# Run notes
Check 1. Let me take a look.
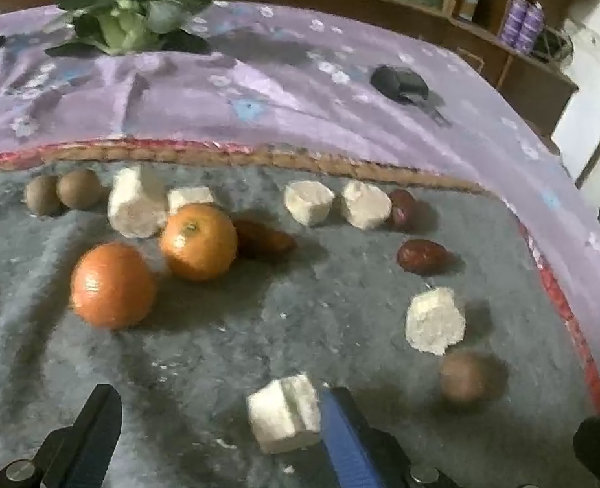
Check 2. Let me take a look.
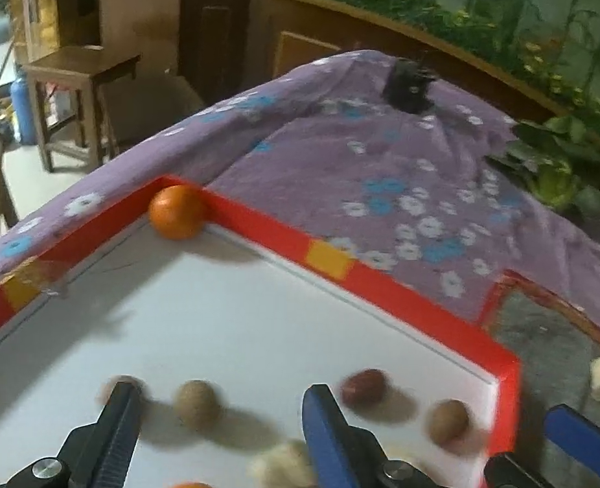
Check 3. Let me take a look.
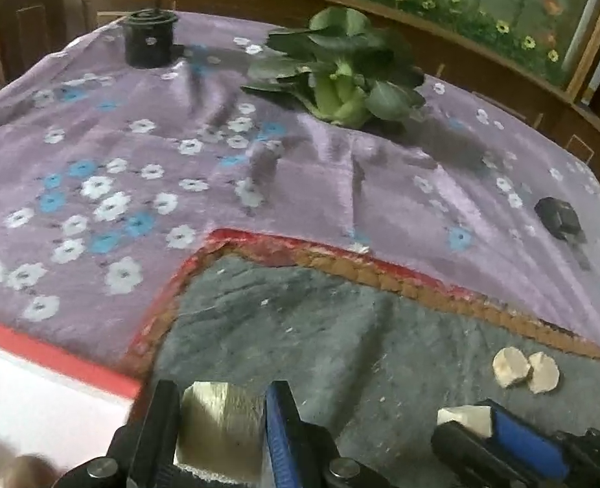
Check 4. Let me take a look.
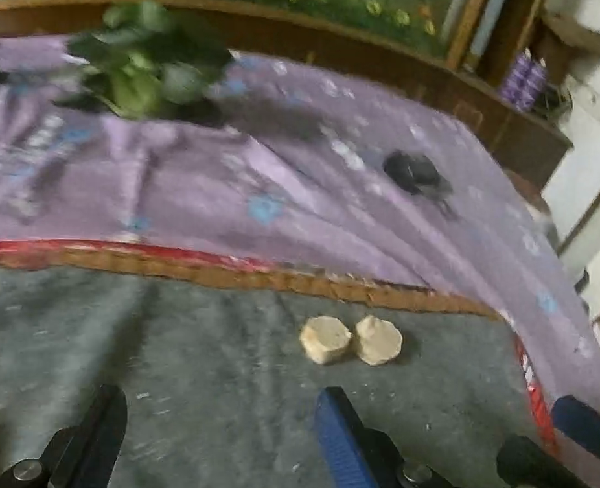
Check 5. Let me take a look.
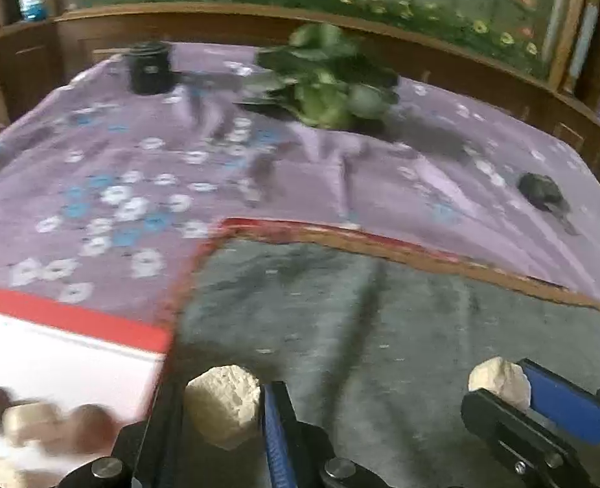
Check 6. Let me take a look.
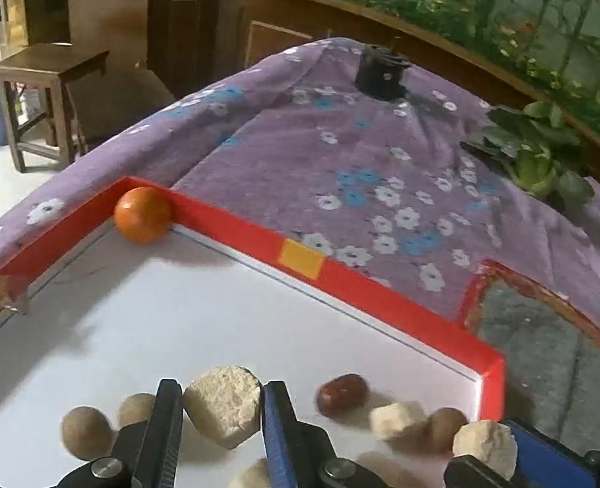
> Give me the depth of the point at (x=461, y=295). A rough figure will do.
28 cm
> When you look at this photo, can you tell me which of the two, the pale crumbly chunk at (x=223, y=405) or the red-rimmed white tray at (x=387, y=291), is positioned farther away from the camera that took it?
the red-rimmed white tray
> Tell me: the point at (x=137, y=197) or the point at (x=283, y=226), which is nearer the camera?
the point at (x=137, y=197)
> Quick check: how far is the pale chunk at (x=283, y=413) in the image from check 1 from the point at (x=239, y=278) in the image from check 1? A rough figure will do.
8 cm
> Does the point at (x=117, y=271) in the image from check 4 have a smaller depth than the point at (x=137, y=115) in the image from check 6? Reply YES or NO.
YES
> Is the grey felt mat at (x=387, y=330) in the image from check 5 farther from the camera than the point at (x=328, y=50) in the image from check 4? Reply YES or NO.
NO
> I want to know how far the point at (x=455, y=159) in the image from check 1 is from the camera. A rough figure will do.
33 cm
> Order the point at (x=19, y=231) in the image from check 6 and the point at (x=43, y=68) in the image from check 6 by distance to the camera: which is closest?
the point at (x=19, y=231) in the image from check 6
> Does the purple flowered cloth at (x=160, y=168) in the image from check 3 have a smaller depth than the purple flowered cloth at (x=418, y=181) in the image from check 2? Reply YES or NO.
YES
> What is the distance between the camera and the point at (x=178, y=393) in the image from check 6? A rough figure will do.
10 cm
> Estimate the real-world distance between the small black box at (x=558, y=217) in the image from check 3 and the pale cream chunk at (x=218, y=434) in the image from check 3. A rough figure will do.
42 cm
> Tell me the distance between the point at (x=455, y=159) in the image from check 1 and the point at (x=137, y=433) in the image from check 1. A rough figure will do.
32 cm
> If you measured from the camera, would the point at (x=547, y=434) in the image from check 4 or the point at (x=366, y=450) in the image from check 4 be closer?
the point at (x=366, y=450) in the image from check 4
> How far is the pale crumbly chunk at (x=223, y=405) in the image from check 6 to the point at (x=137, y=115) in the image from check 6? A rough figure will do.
93 cm
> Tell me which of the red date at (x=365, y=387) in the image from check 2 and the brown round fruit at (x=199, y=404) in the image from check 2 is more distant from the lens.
the red date
